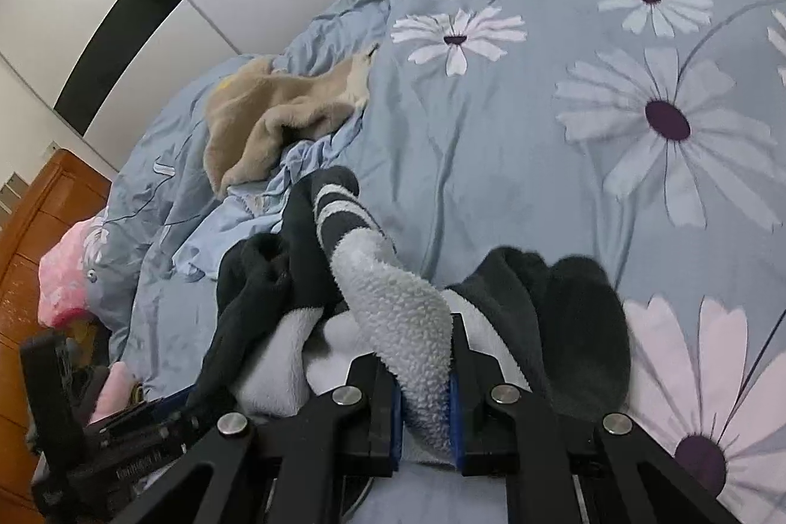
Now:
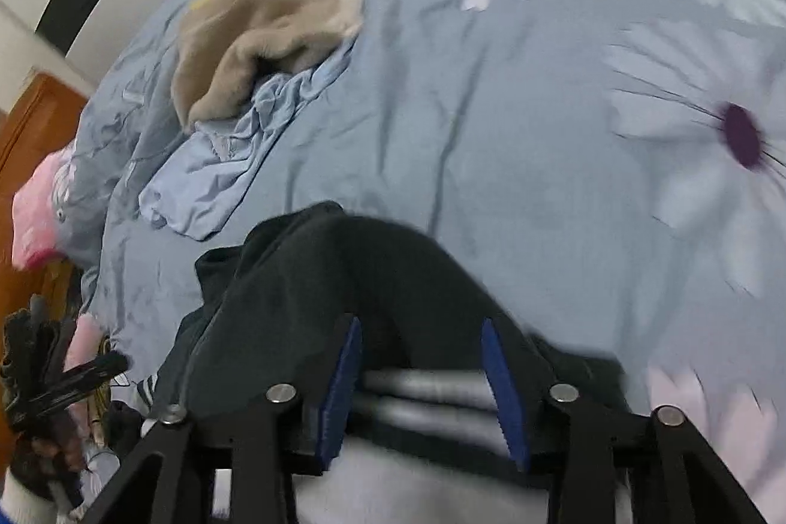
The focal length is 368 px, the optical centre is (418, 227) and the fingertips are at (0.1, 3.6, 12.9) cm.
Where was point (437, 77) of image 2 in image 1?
[431, 127]
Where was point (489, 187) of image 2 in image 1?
[478, 199]
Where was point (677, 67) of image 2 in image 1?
[610, 84]
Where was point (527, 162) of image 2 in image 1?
[504, 176]
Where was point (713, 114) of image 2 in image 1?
[638, 110]
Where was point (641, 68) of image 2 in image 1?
[583, 91]
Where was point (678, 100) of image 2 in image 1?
[612, 107]
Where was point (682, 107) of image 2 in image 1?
[615, 112]
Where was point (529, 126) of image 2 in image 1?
[504, 151]
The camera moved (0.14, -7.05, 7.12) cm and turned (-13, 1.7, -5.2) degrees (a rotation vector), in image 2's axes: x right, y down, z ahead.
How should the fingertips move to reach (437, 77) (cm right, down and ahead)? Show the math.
In image 1: (431, 127)
Lens distortion: too large to triangulate
Depth by eye ≈ 31.5 cm
Right of the camera ≈ 1.7 cm
Down from the camera ≈ -13.7 cm
Offset = (right, down, depth) - fingertips = (1.7, -13.7, 31.5) - (0.1, 3.6, 12.9) = (1.6, -17.3, 18.6) cm
Would the fingertips close on that exact spot? no
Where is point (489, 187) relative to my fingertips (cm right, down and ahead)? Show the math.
In image 1: (478, 199)
Lens distortion: small
With the camera's turn undone = (478, 199) rotated by (13, -1.7, 5.2) degrees = (475, 118)
Parallax in y = 118 - 187 = -69 px
Pixels from centre = 118 - 227 = -109 px
Depth = (focal length × move down - pixels from centre × move ahead) / parallax = (368 × (-7.05) - (-109) × 7.12) / (-69) = (-2594.4 - (-776.08)) / (-69) = -1818.32 / (-69) = 26.4 cm
Right of the camera ≈ 5.2 cm
Down from the camera ≈ -2.9 cm
Offset = (right, down, depth) - fingertips = (5.2, -2.9, 26.4) - (0.1, 3.6, 12.9) = (5.1, -6.5, 13.5) cm
Would the fingertips close on that exact spot? no
